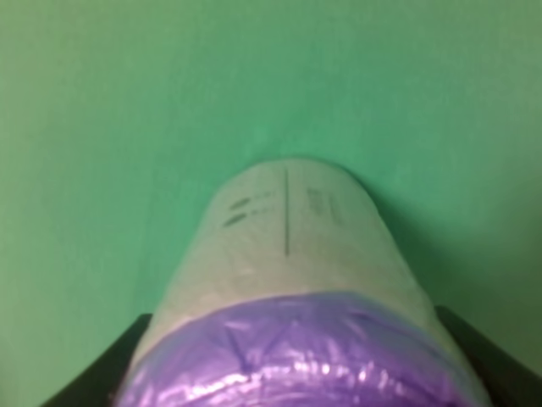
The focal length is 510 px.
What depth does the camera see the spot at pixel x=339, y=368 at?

7.3 cm

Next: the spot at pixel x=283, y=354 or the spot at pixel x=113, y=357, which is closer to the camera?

the spot at pixel x=283, y=354

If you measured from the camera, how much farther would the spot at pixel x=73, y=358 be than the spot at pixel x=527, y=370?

8.7 cm

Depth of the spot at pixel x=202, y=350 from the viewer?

7.7 cm

